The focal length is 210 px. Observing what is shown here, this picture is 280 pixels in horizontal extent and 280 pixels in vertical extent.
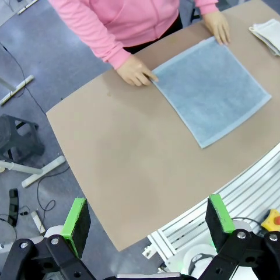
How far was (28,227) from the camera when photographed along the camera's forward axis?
161.7cm

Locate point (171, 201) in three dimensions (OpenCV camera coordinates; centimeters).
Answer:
(9.8, 19.5, 64.8)

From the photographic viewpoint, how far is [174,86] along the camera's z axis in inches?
29.34

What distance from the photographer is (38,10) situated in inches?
92.01

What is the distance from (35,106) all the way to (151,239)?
5.662ft

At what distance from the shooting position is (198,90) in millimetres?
728

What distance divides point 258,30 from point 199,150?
2.012 ft

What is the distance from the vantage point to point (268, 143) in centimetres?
64.1

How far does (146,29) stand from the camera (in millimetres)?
797

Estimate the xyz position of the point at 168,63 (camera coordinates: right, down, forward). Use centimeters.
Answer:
(10.7, -29.3, 77.4)

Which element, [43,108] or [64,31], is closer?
[43,108]

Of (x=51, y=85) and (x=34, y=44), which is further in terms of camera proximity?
(x=34, y=44)

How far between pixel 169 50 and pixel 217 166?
0.483 m

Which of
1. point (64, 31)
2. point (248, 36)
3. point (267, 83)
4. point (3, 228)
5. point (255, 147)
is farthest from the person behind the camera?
point (64, 31)

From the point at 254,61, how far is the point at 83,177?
2.610 ft

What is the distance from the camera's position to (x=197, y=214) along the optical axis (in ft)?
2.473

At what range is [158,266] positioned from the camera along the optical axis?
55.22 inches

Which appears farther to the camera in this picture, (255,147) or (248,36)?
(248,36)

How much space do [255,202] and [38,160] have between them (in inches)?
67.49

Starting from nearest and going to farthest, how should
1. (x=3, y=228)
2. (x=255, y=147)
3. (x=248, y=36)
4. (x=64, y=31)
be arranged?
(x=255, y=147)
(x=248, y=36)
(x=3, y=228)
(x=64, y=31)

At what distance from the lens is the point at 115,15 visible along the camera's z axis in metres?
0.668

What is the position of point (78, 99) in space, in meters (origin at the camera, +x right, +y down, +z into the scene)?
(-0.241, -0.158, 0.797)

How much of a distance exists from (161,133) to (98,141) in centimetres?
22.2
